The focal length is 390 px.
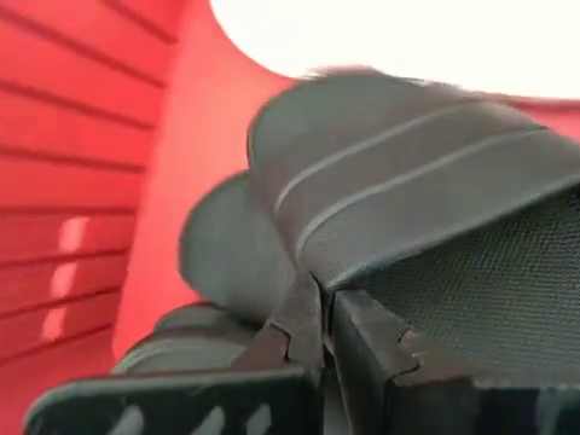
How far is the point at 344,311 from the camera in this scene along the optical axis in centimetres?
8.4

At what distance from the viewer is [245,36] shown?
231mm

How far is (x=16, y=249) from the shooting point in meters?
0.217

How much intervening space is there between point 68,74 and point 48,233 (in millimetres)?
93

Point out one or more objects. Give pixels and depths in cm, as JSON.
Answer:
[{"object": "black slide", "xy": [446, 181], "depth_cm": 12.0}]

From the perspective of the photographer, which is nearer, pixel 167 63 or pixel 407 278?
pixel 407 278

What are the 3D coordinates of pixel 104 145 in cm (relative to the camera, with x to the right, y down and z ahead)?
(-11.9, -4.6, 25.1)

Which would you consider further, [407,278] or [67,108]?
[67,108]

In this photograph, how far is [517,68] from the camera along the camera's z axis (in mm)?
190

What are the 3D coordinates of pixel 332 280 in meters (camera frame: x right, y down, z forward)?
(0.011, 0.016, 0.099)

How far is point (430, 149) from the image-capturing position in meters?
0.133

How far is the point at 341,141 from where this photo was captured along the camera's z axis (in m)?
0.151

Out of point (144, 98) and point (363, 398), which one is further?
point (144, 98)

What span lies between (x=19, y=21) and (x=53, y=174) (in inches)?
3.13

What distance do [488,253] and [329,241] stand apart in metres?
0.073

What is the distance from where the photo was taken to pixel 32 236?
0.224 meters

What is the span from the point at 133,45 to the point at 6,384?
0.735 feet

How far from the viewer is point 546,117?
8.12 inches
